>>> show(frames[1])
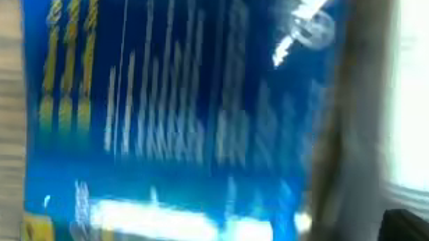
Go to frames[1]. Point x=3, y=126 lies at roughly 15.3cm from the camera.
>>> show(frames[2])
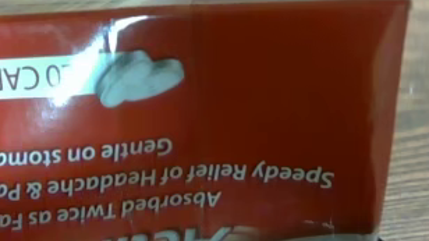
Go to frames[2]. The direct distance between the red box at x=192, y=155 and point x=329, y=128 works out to 1.8cm.
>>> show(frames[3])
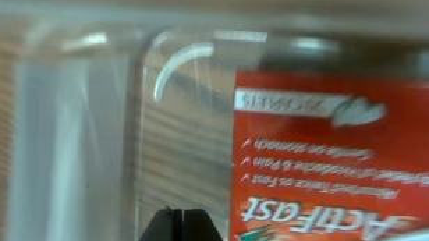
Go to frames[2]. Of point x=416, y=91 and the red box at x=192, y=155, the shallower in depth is the red box at x=192, y=155.
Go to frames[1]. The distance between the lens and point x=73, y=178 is 12.3cm.
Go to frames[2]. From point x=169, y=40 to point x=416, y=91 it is 17.8cm.
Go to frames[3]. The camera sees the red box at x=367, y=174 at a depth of 13.0cm.
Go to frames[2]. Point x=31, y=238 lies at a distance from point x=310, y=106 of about 4.1cm.
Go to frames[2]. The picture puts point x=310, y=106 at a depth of 5.7cm.
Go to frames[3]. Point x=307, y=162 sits 13.2cm from the camera.
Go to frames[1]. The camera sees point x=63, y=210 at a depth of 12.5cm.
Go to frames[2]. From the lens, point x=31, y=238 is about 6.2cm away.
